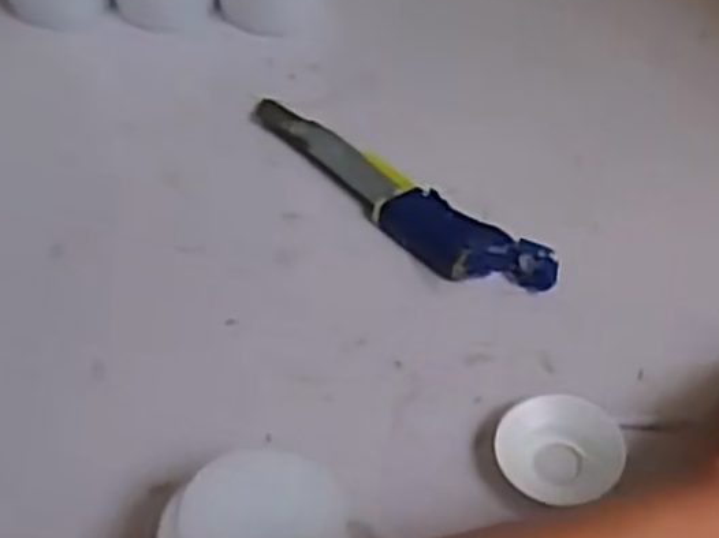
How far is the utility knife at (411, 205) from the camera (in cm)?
55.4
